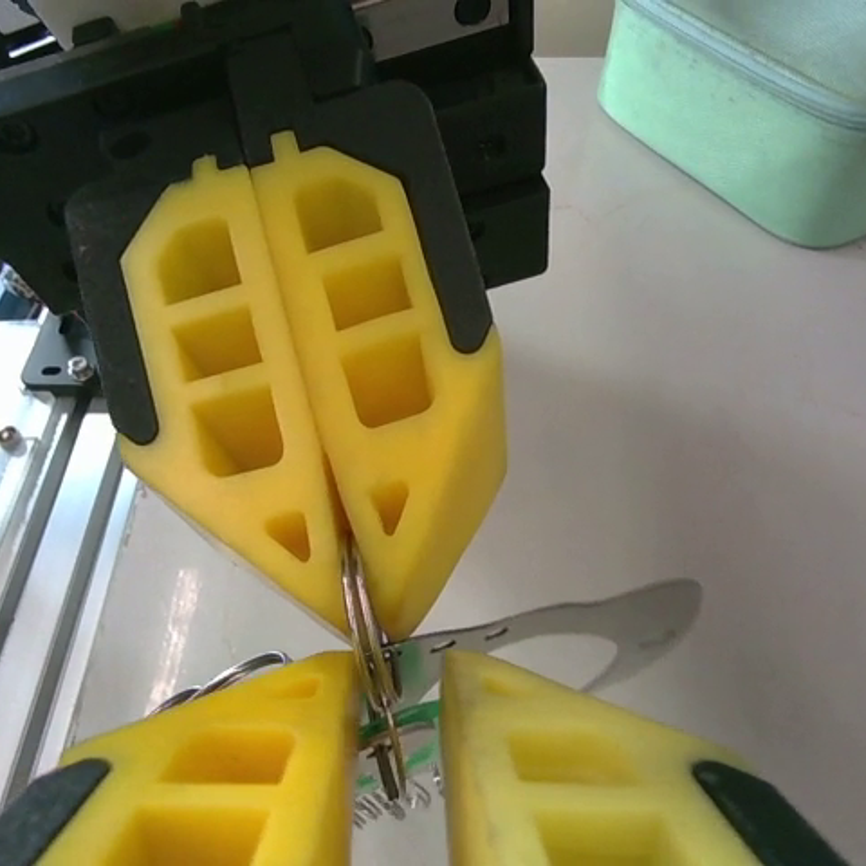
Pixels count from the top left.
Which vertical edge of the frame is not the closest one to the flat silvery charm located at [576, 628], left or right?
Left
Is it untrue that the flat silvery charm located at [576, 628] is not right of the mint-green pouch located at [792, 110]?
No
